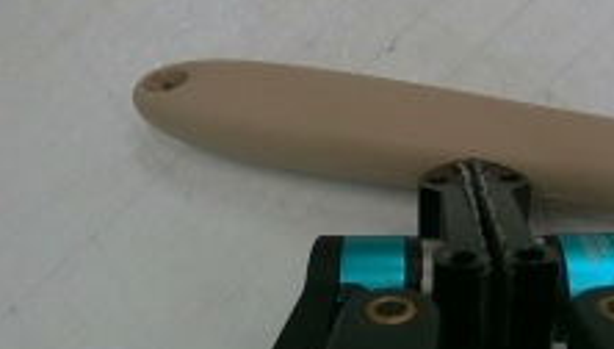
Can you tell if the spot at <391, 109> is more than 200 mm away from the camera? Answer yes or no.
No
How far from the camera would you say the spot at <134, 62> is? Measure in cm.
~18.6 cm
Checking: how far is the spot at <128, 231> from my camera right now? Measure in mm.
~152 mm
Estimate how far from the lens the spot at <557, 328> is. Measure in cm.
~7.3 cm
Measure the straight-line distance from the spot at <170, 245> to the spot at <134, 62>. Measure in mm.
~67 mm
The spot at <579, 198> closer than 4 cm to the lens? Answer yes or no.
No
